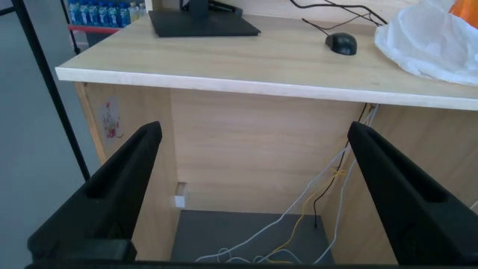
Question: Would cropping away the right half of this picture keep the orange bottle at pixel (465, 12) in view?
(A) yes
(B) no
Answer: (B)

Question: After rotating the image a quarter turn to the right, would the orange bottle at pixel (465, 12) sit above or below the mouse?
(A) below
(B) above
Answer: (A)

Question: If you counted objects on each side of the photo's vertical midline, which side's count, left or right, would leave out the bag at pixel (427, 40)?
(A) right
(B) left
Answer: (B)

Question: Which vertical edge of the picture, left or right, is furthest from the bag at pixel (427, 40)?
(A) left
(B) right
Answer: (A)

